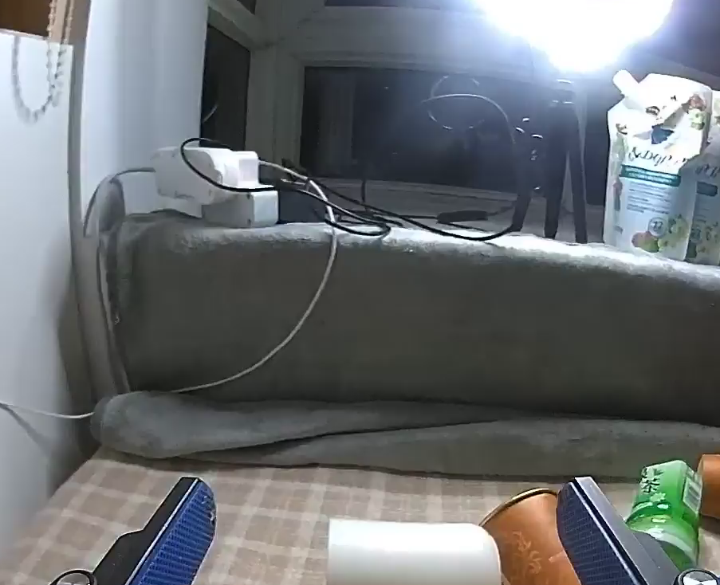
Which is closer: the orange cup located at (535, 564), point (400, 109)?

orange cup located at (535, 564)

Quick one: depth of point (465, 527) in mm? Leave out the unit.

256

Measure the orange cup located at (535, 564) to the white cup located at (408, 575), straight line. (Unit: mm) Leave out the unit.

78

